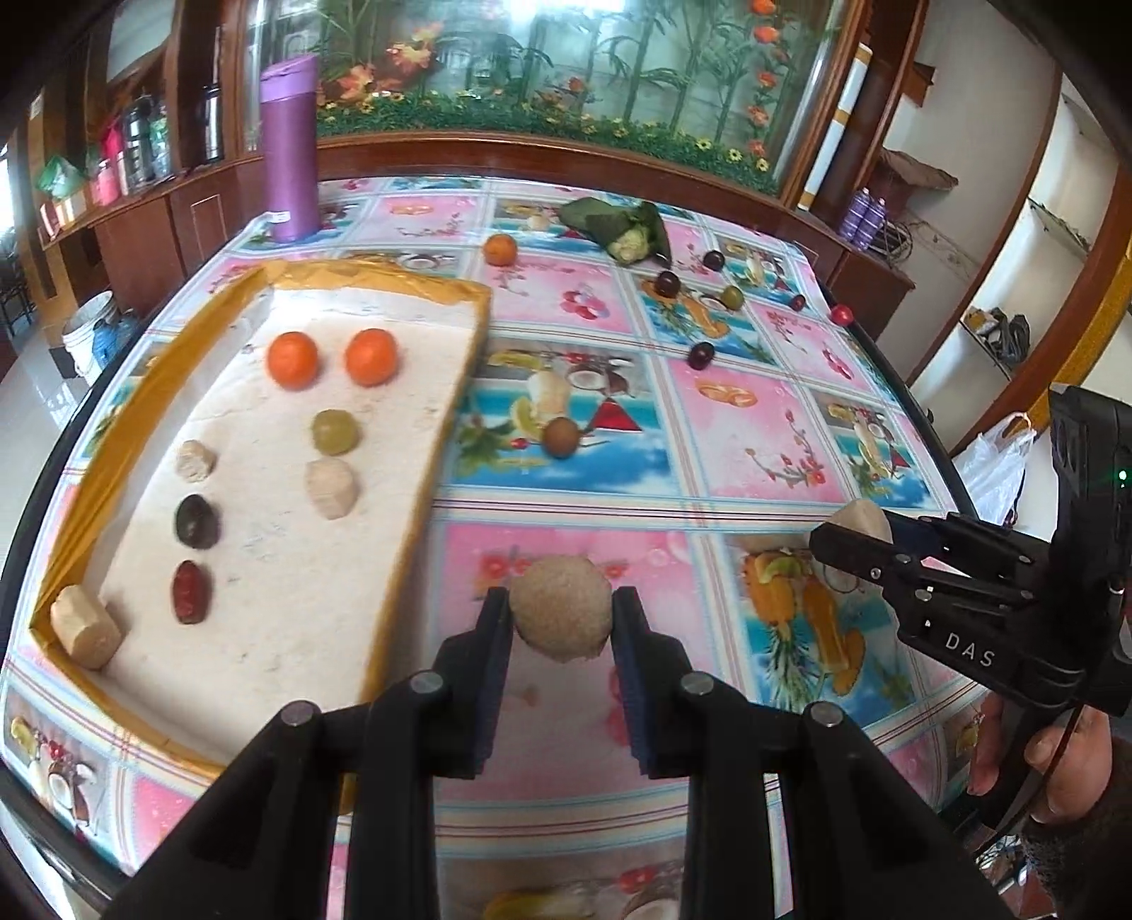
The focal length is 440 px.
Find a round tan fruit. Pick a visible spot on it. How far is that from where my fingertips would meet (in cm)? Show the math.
Where the fingertips would meet: pixel (558, 600), depth ≈ 13.1 cm
Round tan fruit: pixel (561, 615), depth ≈ 11.1 cm
Ahead = object depth − fingertip depth = 11.1 − 13.1 = -2.0 cm
Right of the fingertips ≈ 0.1 cm
Down from the fingertips ≈ -0.1 cm
Straight-line distance = √(ahead² + right² + down²) = √((-2.0)² + 0.1² + (-0.1)²) = 2.0 cm
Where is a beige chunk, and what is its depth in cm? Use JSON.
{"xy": [865, 521], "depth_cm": 16.2}
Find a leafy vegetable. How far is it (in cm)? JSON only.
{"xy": [623, 226], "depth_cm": 38.3}
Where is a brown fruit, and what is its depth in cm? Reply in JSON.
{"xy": [561, 436], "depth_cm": 22.4}
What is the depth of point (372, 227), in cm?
38.6
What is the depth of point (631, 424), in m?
0.26
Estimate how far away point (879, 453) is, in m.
0.31
